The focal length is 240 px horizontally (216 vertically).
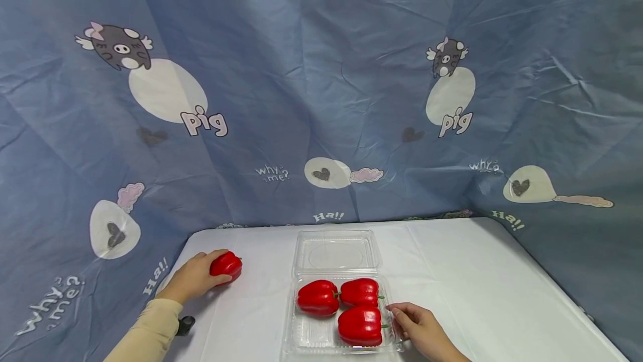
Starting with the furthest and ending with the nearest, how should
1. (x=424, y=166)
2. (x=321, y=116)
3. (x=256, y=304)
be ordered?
(x=424, y=166), (x=256, y=304), (x=321, y=116)

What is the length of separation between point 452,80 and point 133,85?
64.4cm

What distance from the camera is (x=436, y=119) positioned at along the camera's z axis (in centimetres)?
57.1

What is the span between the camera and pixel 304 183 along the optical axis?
65.6 cm

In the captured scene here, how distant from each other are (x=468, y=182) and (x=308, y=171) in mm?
510

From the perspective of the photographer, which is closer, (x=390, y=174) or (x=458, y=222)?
(x=390, y=174)

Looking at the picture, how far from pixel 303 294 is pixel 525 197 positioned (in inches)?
23.81

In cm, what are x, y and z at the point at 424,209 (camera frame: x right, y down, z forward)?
(32.3, 10.8, 80.2)

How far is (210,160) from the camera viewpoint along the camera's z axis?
61.6 centimetres

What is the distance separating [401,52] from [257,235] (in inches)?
25.87

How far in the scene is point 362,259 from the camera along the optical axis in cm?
67.6

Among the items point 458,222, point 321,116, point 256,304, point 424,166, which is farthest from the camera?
point 458,222

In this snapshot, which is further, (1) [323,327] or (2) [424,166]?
(2) [424,166]

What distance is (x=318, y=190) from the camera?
0.674 m

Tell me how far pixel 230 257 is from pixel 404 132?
0.551m

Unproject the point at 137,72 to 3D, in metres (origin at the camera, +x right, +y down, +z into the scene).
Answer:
(-0.351, -0.222, 0.443)

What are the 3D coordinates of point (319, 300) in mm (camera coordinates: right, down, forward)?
(-18, 284, 513)

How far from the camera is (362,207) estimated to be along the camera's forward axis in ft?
2.427

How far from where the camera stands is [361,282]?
54.8 cm

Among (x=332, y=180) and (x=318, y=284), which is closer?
(x=318, y=284)

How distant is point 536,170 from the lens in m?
0.573

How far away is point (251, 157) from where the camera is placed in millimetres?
594

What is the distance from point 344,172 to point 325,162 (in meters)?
0.054
